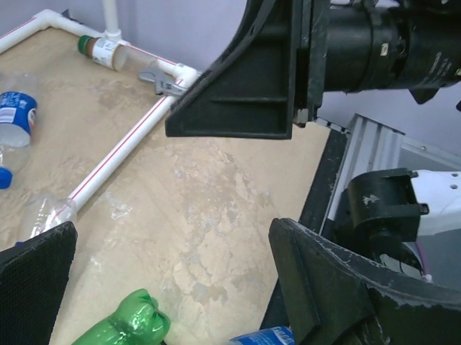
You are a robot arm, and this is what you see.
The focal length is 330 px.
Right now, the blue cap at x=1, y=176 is 41.0 cm from the gripper tips.
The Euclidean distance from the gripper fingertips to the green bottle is 24.9 cm.
